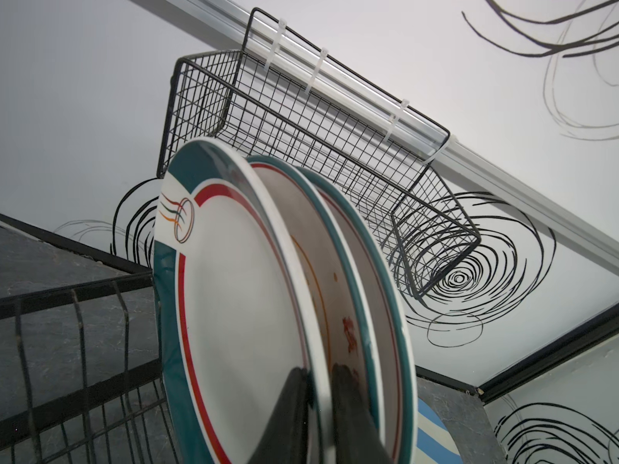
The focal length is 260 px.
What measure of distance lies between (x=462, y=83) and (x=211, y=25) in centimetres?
29.7

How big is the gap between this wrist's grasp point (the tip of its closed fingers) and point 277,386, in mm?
50

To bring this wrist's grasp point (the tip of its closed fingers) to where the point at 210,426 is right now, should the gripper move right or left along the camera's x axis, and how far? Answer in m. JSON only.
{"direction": "left", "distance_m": 0.069}

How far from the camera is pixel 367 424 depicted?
0.220 ft

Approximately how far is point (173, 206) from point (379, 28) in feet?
0.942

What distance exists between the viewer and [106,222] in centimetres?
47.6

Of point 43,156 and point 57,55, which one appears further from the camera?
point 43,156

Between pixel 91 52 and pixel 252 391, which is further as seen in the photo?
pixel 91 52

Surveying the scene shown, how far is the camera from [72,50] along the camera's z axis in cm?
34.1

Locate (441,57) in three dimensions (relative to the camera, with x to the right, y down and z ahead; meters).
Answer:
(0.158, -0.194, 0.303)

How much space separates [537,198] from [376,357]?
41.6cm

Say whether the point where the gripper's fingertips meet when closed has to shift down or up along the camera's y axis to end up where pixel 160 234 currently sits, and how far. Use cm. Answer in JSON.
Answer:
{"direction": "up", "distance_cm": 4.9}

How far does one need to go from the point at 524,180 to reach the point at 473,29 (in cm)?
21.2

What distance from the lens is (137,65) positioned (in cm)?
34.3

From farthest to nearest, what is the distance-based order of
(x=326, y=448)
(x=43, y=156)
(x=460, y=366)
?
(x=460, y=366)
(x=43, y=156)
(x=326, y=448)

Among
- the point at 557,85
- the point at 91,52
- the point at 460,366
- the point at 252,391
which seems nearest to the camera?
the point at 252,391

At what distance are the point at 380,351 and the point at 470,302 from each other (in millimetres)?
534

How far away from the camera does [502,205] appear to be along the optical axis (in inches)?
15.84

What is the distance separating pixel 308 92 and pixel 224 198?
8.33 inches

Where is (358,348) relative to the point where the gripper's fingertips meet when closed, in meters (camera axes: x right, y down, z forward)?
(0.012, -0.014, -0.009)

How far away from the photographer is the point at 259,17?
0.890 ft

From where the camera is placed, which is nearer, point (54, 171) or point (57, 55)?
point (57, 55)

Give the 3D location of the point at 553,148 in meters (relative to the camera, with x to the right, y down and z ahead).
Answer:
(0.339, -0.108, 0.345)

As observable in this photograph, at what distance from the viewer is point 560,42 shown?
0.284 m

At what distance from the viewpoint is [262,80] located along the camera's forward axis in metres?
0.306

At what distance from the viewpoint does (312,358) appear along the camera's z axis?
7.8cm

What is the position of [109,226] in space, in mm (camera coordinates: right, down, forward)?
(-358, -10, 479)
